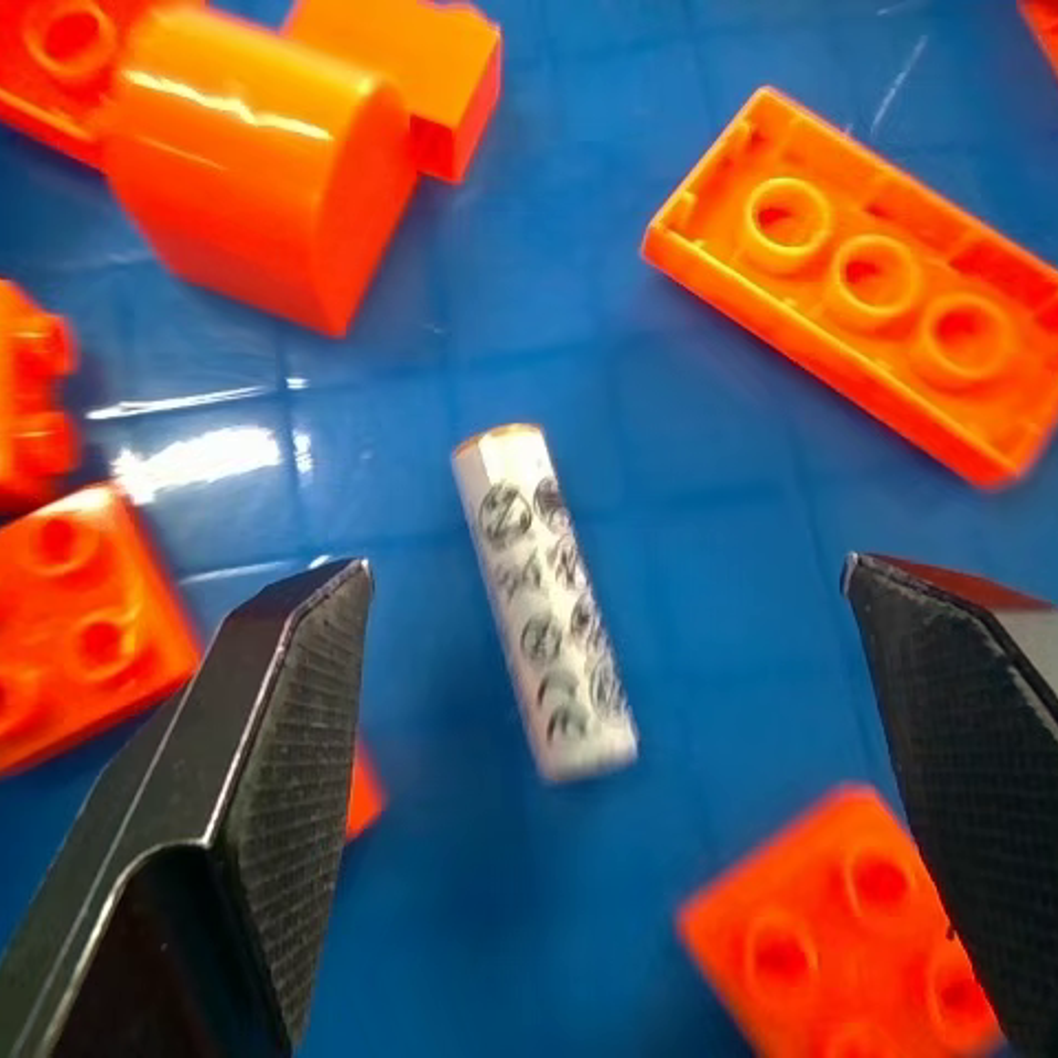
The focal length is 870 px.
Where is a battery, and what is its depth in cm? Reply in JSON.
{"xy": [545, 600], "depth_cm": 11.8}
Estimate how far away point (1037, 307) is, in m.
0.131
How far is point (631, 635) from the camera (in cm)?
12.8
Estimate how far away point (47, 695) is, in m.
0.111
